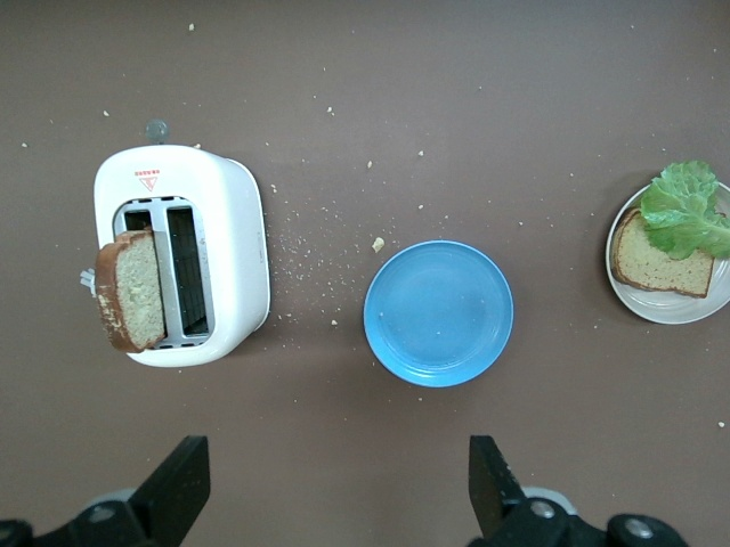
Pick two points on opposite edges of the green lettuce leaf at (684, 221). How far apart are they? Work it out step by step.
True span ≈ 12.0 cm
Opposite edges: (683, 163), (686, 257)
Apparent span = √((686 − 683)² + (257 − 163)²) = 94 px
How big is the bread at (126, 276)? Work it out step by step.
True span ≈ 10.6 cm
Opposite edges: (121, 234), (135, 352)
Apparent span = √((135 − 121)² + (352 − 234)²) = 119 px
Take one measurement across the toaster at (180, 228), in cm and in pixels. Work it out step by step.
True span ≈ 21.4 cm
Opposite edges: (171, 145), (195, 364)
Apparent span = √((195 − 171)² + (364 − 145)²) = 220 px
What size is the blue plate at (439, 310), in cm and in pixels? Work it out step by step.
True span ≈ 19.8 cm
Opposite edges: (364, 313), (512, 313)
Apparent span = 512 − 364 = 148 px
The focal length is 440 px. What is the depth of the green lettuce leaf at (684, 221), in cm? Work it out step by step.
Distance from the camera = focal length × true span ÷ apparent span = 440 × 12.0 ÷ 94 = 56.2 cm
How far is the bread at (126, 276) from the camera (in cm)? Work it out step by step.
Distance from the camera = focal length × true span ÷ apparent span = 440 × 10.6 ÷ 119 = 39.2 cm
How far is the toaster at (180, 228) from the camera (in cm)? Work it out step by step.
Distance from the camera = focal length × true span ÷ apparent span = 440 × 21.4 ÷ 220 = 42.8 cm
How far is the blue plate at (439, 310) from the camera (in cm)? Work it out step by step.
Distance from the camera = focal length × true span ÷ apparent span = 440 × 19.8 ÷ 148 = 58.9 cm
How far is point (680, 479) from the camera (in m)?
0.646
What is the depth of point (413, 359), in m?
0.608
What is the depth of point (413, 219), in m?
0.589
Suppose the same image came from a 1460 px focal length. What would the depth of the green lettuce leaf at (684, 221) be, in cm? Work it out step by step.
Distance from the camera = focal length × true span ÷ apparent span = 1460 × 12.0 ÷ 94 = 186.4 cm
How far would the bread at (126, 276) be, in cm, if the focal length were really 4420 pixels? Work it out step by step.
Distance from the camera = focal length × true span ÷ apparent span = 4420 × 10.6 ÷ 119 = 393.7 cm
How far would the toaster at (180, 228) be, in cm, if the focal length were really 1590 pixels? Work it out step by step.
Distance from the camera = focal length × true span ÷ apparent span = 1590 × 21.4 ÷ 220 = 154.7 cm
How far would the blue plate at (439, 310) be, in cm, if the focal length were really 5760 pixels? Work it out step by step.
Distance from the camera = focal length × true span ÷ apparent span = 5760 × 19.8 ÷ 148 = 770.6 cm
